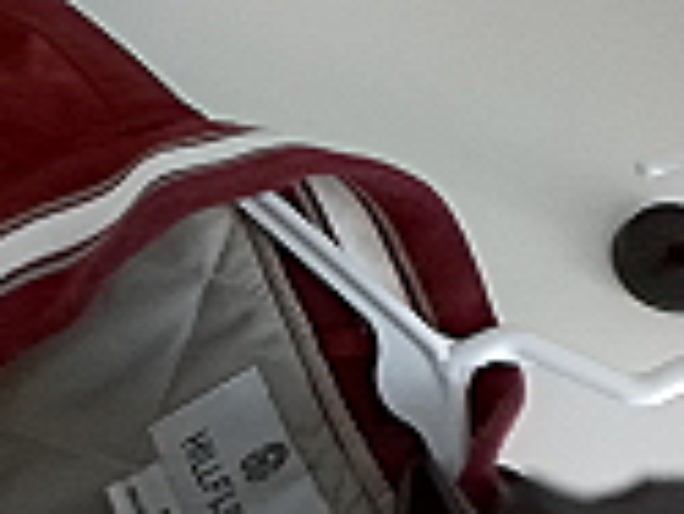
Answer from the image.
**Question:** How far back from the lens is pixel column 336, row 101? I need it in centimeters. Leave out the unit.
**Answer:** 23.1

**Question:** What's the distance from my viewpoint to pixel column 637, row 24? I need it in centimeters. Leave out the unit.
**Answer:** 23.5

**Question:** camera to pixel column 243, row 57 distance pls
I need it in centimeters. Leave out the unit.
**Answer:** 23.8

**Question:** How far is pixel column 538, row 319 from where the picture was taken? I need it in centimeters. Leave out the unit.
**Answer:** 20.3

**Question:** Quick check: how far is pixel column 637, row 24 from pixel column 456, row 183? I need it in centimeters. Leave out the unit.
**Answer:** 12.3

